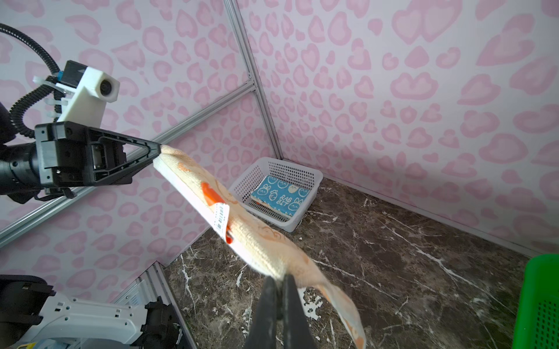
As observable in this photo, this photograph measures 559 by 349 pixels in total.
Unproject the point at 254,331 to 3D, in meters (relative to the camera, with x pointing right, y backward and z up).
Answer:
(-0.008, -0.062, -0.047)

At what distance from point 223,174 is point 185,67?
427 mm

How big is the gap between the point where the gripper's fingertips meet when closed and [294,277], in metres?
0.011

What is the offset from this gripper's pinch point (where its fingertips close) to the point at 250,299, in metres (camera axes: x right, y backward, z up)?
(-0.085, -0.501, -0.306)

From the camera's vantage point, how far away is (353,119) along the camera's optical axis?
655 mm

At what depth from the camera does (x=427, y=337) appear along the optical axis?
0.432 m

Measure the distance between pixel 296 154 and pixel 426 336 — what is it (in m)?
0.749

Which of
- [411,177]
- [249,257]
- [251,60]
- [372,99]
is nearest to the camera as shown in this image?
[249,257]

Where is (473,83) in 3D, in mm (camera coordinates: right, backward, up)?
(408, -409, 179)

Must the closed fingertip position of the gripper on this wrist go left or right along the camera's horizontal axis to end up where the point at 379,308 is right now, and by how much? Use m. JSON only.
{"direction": "right", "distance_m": 0.256}

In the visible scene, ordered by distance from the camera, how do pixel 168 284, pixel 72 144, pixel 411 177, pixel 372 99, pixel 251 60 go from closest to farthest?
pixel 72 144
pixel 372 99
pixel 411 177
pixel 168 284
pixel 251 60

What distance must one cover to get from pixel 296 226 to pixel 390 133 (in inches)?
16.90

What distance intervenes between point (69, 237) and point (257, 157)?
72.9cm

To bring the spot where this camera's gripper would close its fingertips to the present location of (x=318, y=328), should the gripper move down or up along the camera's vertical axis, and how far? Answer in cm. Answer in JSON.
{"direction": "down", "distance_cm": 31.7}

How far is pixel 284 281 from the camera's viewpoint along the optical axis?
0.087 meters

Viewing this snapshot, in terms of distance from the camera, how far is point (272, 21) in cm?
66.2

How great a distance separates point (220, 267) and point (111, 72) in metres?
0.662

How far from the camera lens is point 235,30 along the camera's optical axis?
750mm

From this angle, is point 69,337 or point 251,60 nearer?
point 69,337

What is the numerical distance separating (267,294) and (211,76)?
2.690ft

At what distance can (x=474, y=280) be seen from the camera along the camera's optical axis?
18.83 inches

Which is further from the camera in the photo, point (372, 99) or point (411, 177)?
point (411, 177)

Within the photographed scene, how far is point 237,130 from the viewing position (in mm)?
895

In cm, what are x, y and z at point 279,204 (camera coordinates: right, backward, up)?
(0.2, -78.5, -10.9)

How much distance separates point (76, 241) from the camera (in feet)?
2.022

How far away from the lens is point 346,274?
0.570 metres

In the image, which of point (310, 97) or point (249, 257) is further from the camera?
point (310, 97)
